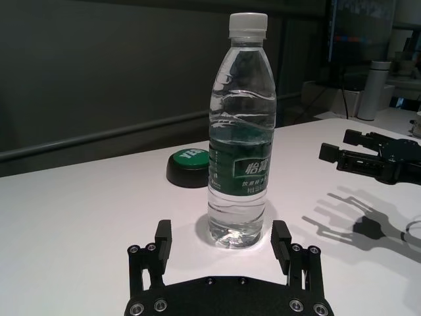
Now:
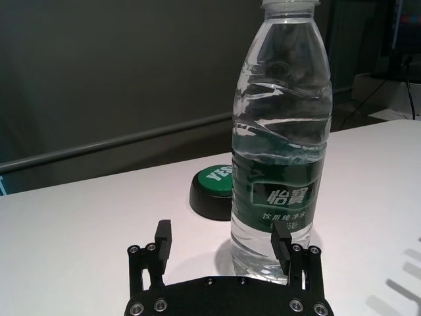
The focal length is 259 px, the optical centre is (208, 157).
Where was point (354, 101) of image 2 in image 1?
[303, 104]
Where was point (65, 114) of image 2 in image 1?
[39, 112]
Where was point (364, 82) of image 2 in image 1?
[310, 88]
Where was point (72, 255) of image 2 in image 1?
[77, 214]
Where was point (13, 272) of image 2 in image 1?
[31, 226]
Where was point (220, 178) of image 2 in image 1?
[190, 156]
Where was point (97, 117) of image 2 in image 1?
[71, 116]
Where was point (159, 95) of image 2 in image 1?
[130, 96]
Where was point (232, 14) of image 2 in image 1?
[197, 25]
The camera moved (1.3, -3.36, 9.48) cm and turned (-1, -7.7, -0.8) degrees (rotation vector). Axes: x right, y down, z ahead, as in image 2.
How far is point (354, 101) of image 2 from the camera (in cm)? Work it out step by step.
In image 1: (303, 104)
Lens distortion: small
Without the rotation = (303, 104) rotated by (1, 7.7, 0.8) degrees = (346, 97)
Shift in x = 346 - 354 = -8 px, too small to triangulate
Depth by eye: about 108.6 cm
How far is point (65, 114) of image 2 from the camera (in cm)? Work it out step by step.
In image 1: (39, 112)
Lens distortion: small
Without the rotation = (39, 112) rotated by (1, 7.7, 0.8) degrees = (85, 109)
Shift in x = 85 - 65 = 20 px
Pixels from centre = 85 - 208 = -123 px
Depth = (focal length * move right - pixels from centre * move ahead) / shift = (259 * 1.3 - (-123) * 9.48) / 20 = (336.7 - (-1166.04)) / 20 = 1502.74 / 20 = 75.1 cm
